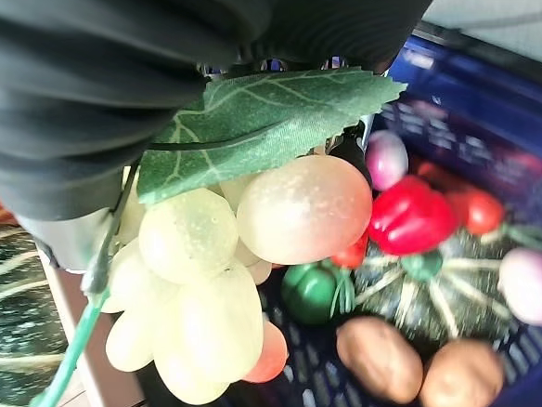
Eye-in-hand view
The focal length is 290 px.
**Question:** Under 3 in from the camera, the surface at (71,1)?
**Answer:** Yes.

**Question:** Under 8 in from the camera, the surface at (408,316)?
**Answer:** No.

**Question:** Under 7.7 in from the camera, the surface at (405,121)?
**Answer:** No.

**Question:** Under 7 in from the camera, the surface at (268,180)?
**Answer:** Yes.

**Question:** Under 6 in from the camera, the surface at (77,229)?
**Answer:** Yes.

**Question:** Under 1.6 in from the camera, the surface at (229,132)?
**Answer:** No.

